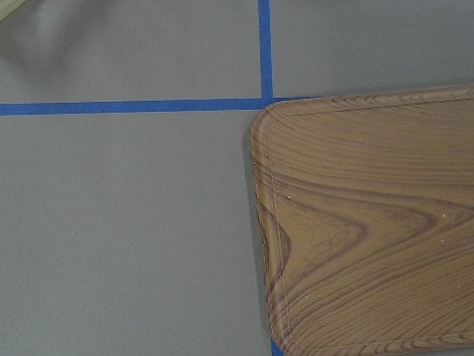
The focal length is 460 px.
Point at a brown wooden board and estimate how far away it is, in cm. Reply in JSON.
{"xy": [377, 186], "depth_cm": 38.8}
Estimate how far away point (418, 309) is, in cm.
37.9
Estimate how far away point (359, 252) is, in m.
0.383
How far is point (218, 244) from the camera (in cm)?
39.5
